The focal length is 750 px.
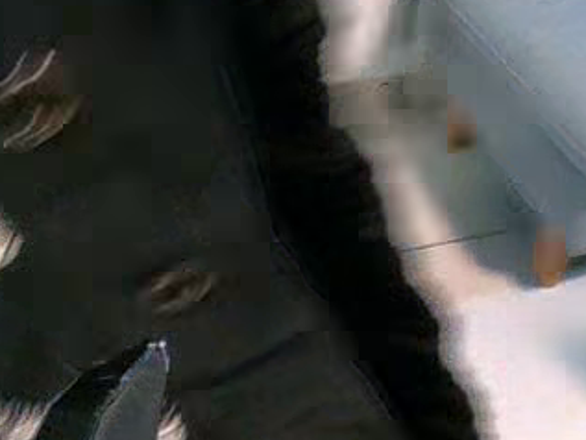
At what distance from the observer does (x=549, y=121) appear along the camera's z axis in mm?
916

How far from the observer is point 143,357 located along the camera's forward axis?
0.105m

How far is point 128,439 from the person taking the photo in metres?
0.093

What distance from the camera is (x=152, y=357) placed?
10.9 centimetres

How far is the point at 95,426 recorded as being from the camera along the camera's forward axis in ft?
0.280
